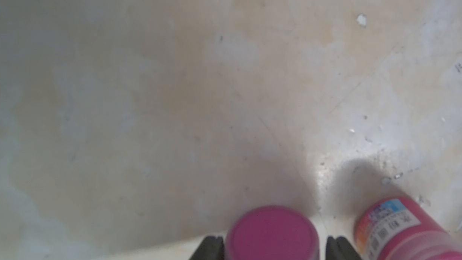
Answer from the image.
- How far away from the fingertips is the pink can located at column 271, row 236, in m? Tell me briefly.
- Measured from the fingertips, the pink can located at column 271, row 236 is 0.006 m away.
